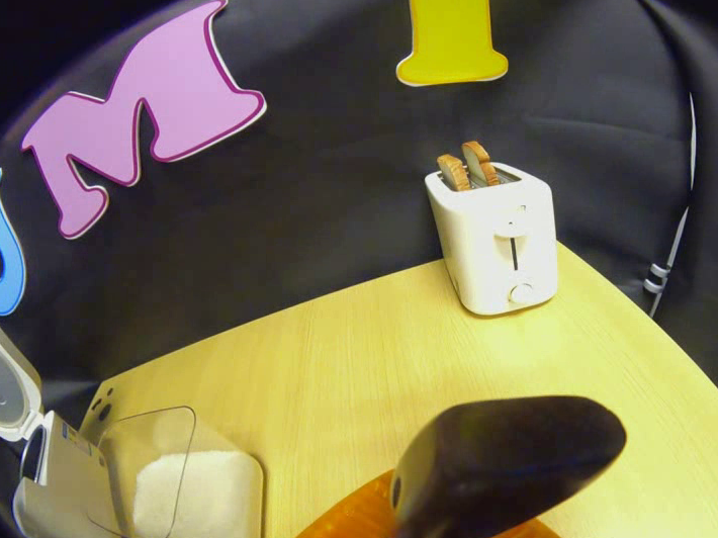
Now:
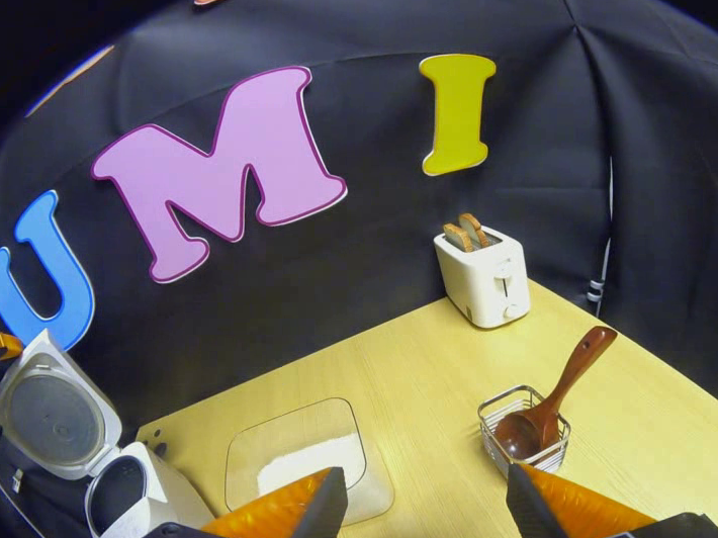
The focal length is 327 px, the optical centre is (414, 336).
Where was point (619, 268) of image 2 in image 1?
[695, 253]
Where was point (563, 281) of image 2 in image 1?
[612, 257]
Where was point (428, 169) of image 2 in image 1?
[406, 77]
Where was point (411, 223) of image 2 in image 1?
[389, 152]
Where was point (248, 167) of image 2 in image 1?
[140, 102]
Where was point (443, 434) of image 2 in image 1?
[349, 485]
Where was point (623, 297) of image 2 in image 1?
[694, 295]
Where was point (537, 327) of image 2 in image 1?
[561, 322]
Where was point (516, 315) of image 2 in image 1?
[530, 300]
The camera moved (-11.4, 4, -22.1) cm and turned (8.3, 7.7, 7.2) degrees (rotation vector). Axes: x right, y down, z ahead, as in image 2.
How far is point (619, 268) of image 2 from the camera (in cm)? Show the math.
In image 1: (695, 253)
Lens distortion: too large to triangulate
Depth by eye ≈ 68.2 cm
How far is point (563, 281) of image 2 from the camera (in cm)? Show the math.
In image 1: (612, 257)
Lens distortion: too large to triangulate
Depth by eye ≈ 78.4 cm
